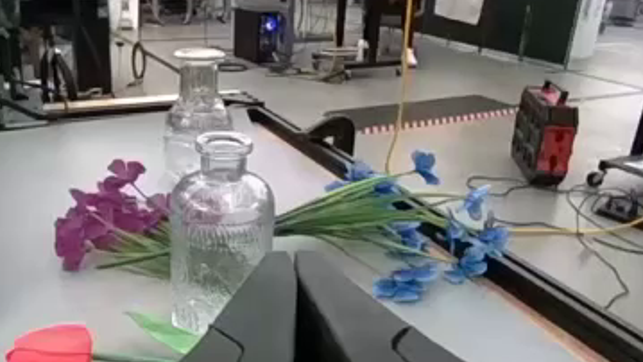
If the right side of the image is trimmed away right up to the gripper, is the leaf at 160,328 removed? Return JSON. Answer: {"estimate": "no"}
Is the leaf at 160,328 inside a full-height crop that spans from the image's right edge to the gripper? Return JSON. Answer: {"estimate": "no"}
